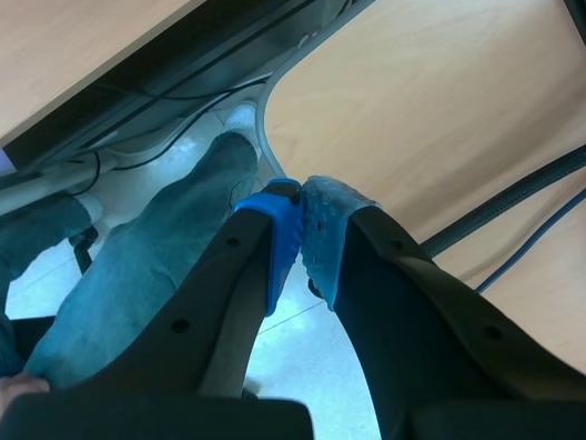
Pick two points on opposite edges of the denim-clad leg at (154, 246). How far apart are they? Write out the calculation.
True size ~ 60.0 cm
Edges: (51, 384), (238, 136)
Size in pixels = sqrt((238 - 51)**2 + (384 - 136)**2) = 311 px
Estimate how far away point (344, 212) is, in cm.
10.5
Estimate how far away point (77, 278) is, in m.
1.218
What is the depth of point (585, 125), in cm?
32.6
